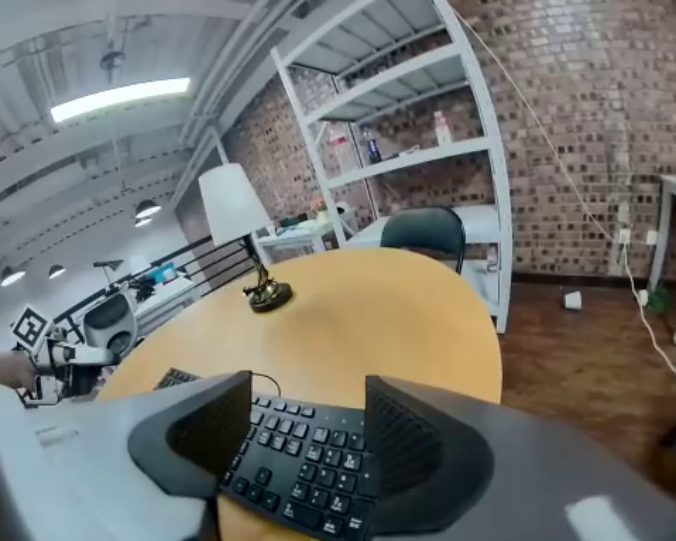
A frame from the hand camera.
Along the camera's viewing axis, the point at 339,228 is 1.4 m out.
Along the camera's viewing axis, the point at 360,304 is 0.4 m out.
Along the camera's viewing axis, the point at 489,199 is 1.3 m out.
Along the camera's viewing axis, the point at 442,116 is 0.9 m out.
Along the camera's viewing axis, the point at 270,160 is 2.3 m out.
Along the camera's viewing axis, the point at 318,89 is 1.6 m out.
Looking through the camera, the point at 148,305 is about 1.0 m away.
